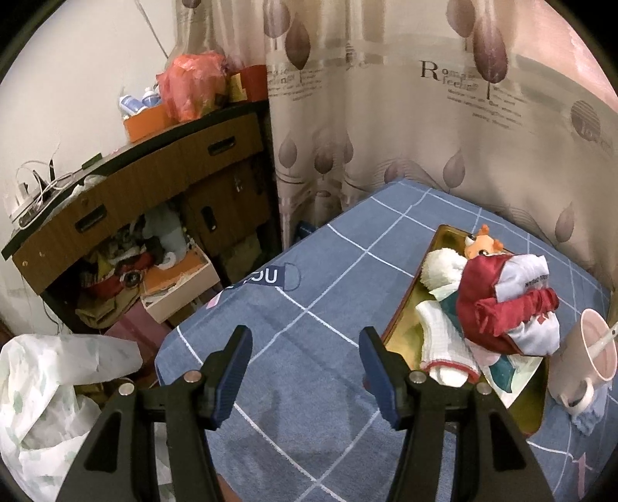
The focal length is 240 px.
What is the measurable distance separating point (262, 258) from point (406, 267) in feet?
2.679

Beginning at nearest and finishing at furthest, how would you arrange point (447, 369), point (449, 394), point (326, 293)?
point (449, 394), point (447, 369), point (326, 293)

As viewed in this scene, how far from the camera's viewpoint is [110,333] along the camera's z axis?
0.599 metres

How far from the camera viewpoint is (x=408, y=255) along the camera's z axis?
1.030ft

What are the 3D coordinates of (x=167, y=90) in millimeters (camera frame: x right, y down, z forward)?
(-428, -548, 489)

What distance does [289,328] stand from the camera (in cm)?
24.4

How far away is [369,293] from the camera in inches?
10.70

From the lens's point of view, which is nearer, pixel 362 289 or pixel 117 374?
pixel 362 289

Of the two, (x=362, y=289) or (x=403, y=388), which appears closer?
(x=403, y=388)

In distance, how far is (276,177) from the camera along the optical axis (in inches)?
23.98

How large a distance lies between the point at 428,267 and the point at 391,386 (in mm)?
206

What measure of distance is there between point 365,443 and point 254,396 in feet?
0.348

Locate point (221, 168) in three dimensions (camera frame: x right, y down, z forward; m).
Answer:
(-0.247, -0.295, 0.635)

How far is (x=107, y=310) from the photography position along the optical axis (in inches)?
24.13

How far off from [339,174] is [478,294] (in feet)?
1.964

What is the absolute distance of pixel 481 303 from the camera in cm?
13.0

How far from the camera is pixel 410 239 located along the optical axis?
1.104 ft

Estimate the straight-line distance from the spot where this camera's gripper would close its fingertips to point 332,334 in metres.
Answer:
0.115

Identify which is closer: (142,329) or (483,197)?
(483,197)

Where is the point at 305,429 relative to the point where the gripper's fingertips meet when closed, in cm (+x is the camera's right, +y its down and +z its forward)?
(0.1, 10.1, 3.4)

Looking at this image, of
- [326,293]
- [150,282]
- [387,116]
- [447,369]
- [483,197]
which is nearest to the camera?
[447,369]

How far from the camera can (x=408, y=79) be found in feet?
1.101

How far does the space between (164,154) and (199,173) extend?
12.8 centimetres

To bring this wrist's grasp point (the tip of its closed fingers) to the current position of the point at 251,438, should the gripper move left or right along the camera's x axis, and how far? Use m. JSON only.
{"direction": "left", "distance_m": 0.045}

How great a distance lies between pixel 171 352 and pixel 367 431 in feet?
0.707

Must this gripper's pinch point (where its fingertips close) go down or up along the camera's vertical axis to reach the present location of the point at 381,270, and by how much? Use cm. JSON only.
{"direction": "up", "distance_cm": 3.0}

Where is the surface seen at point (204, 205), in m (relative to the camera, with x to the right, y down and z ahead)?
(-0.317, -0.194, 0.687)
